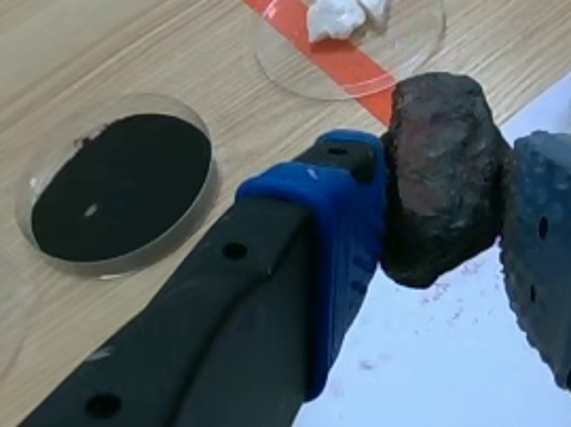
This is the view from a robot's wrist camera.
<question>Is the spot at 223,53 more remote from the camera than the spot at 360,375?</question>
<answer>yes</answer>
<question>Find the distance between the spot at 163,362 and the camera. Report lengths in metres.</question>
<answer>The spot at 163,362 sits about 0.085 meters away.</answer>
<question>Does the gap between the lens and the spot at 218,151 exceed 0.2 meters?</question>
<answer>yes</answer>
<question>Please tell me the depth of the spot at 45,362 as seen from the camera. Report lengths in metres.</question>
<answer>Roughly 0.328 meters from the viewpoint.</answer>
